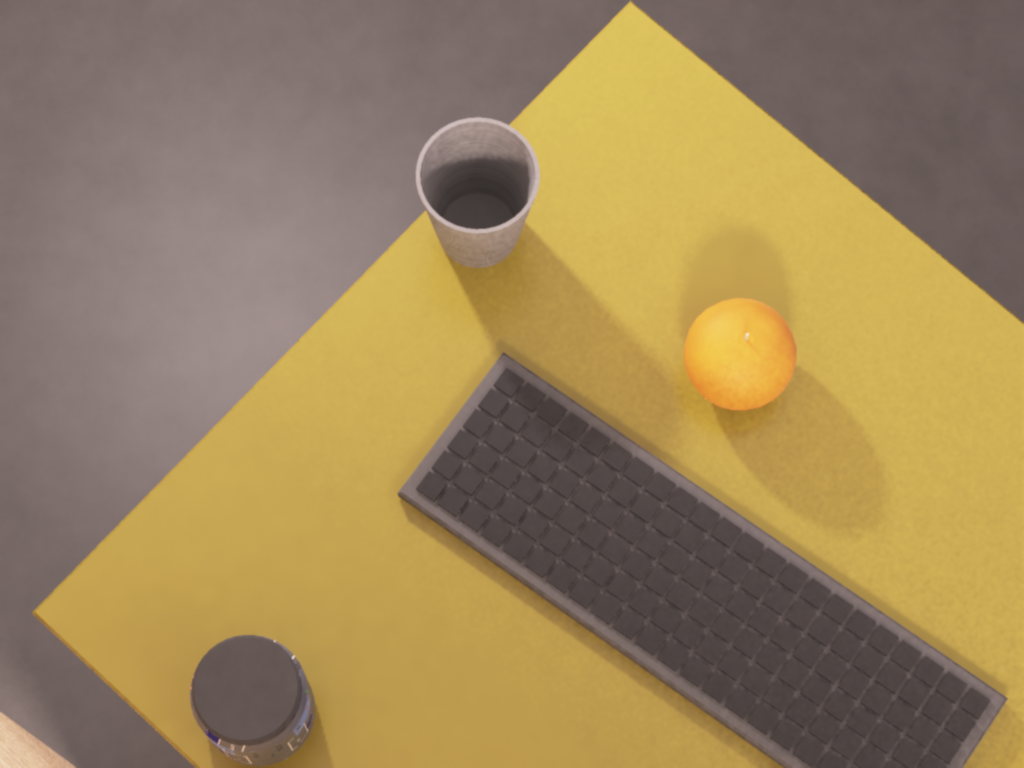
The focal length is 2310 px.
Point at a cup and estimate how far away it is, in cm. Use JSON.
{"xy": [477, 188], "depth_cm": 171.8}
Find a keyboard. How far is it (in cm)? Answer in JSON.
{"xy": [691, 587], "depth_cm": 163.2}
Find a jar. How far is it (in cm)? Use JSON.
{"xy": [253, 700], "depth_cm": 151.6}
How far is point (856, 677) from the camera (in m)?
1.612
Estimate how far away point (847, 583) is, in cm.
164.8
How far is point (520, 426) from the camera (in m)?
1.661
